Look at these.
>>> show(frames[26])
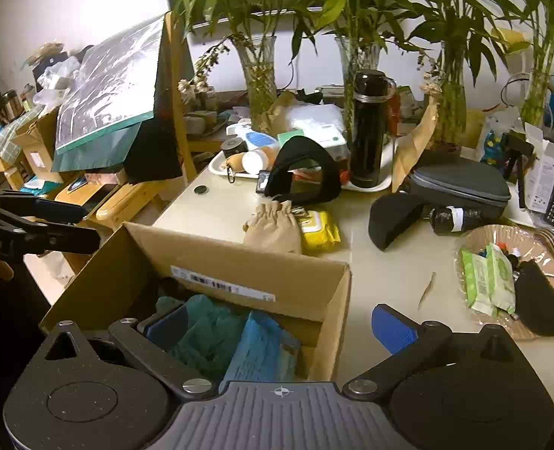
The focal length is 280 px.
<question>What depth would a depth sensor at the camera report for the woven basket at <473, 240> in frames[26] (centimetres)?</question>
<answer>Approximately 40 cm</answer>
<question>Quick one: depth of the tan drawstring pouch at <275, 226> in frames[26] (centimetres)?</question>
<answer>Approximately 44 cm</answer>
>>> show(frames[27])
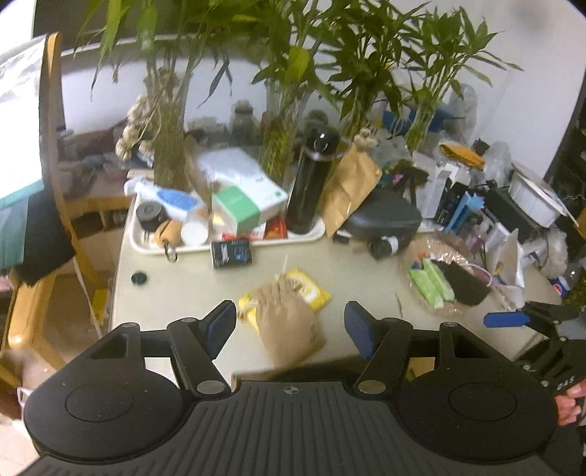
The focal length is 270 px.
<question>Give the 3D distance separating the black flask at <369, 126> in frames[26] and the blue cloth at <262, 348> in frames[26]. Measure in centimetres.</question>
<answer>Approximately 42 cm</answer>
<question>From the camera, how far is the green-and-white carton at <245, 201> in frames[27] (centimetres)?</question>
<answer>Approximately 52 cm</answer>
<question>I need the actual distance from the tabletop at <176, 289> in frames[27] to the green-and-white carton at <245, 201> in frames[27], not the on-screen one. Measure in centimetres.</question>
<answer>Approximately 21 cm</answer>
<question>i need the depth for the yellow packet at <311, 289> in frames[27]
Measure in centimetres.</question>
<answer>Approximately 46 cm</answer>
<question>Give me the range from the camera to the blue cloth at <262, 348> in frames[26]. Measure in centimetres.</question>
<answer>Approximately 27 cm</answer>
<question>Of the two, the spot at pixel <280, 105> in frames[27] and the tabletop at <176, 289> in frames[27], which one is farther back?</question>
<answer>The spot at pixel <280, 105> in frames[27]</answer>
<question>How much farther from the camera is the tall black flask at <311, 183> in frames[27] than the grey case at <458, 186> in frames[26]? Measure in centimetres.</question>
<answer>11 cm</answer>
